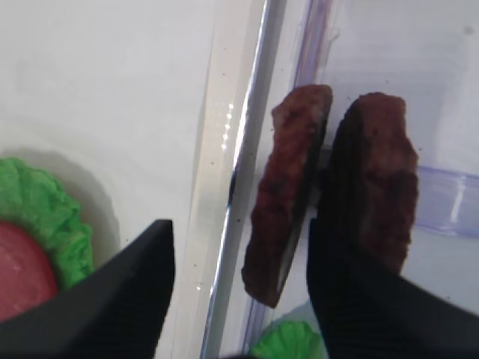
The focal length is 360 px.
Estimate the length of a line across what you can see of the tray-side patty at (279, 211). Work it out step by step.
Actual span ~ 8.0 cm
Edge pixels: (260, 302), (306, 84)
Span in the image = sqrt((306 - 260)**2 + (302 - 84)**2) = 223 px
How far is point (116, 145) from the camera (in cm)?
20.8
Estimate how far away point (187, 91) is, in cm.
20.0
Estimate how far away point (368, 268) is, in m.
0.09
